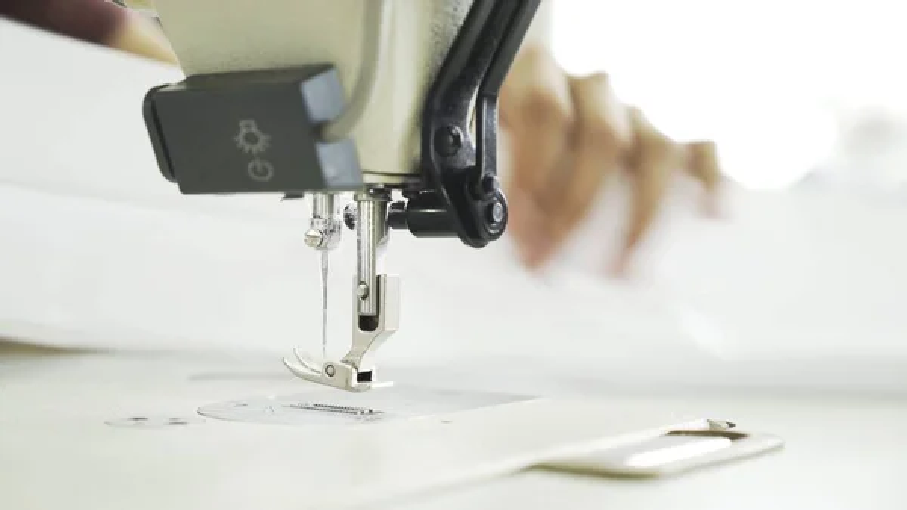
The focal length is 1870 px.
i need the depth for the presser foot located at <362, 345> 49 cm
